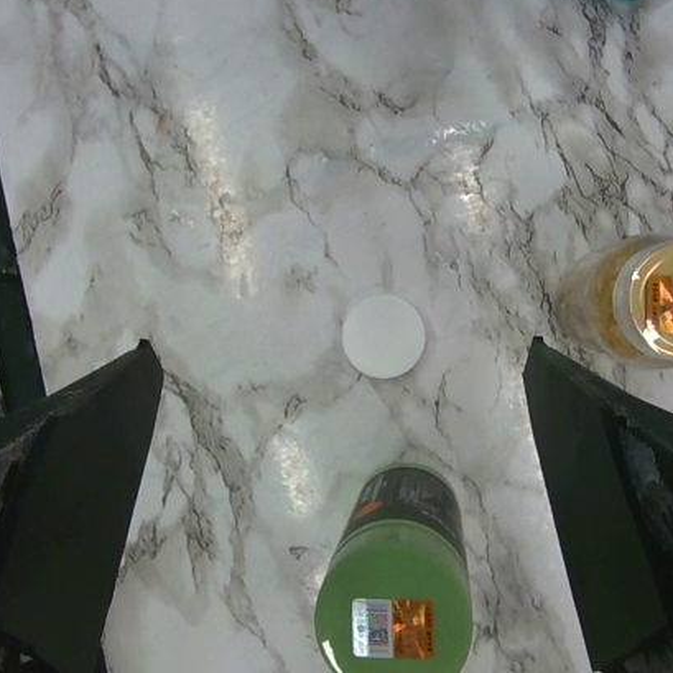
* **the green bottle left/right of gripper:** Right
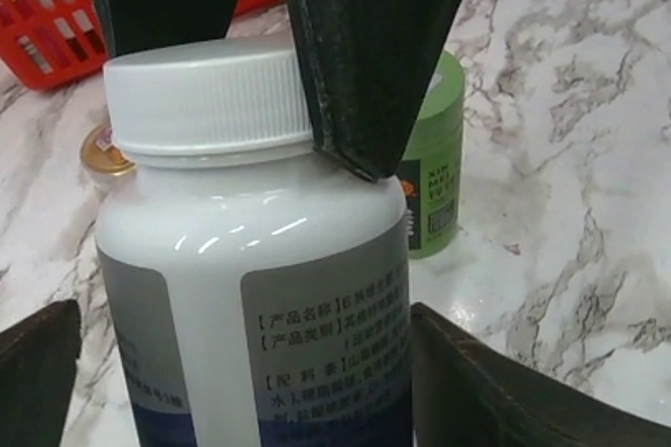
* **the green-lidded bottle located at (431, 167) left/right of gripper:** Right
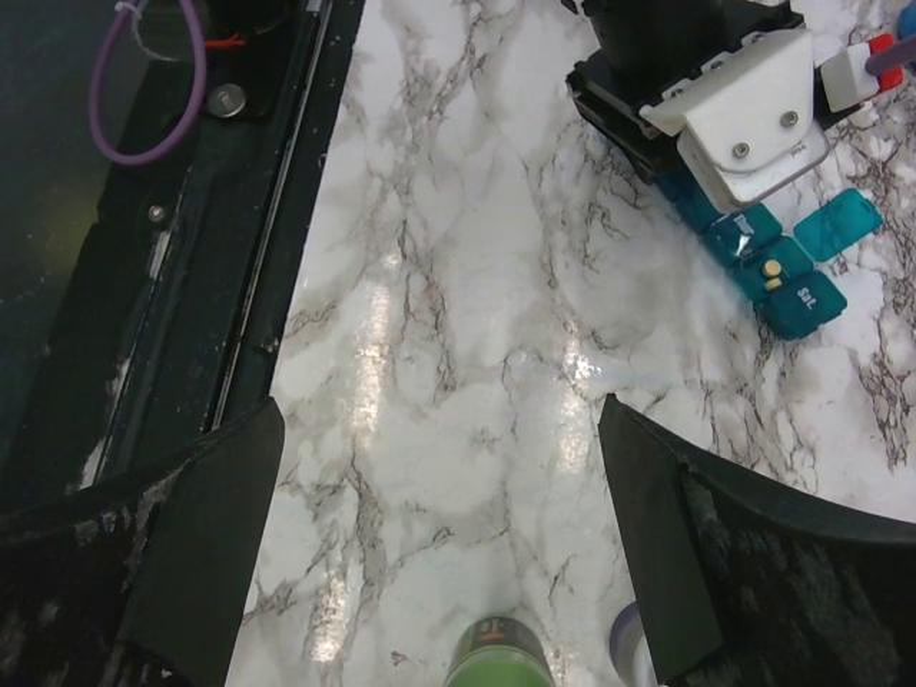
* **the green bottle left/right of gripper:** Right
